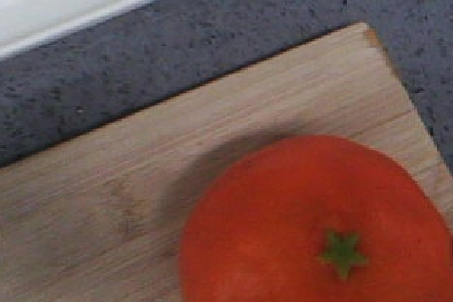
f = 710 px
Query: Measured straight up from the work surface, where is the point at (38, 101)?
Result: Approx. 0 mm
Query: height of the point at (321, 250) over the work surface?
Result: Approx. 75 mm
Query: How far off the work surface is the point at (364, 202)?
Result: Approx. 73 mm
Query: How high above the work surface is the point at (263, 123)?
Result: Approx. 16 mm
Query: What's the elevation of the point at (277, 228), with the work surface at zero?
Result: Approx. 71 mm
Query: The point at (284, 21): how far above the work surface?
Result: Approx. 0 mm
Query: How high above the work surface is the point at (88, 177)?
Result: Approx. 15 mm
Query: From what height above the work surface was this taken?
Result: Approx. 234 mm
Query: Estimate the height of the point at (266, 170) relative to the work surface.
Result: Approx. 60 mm
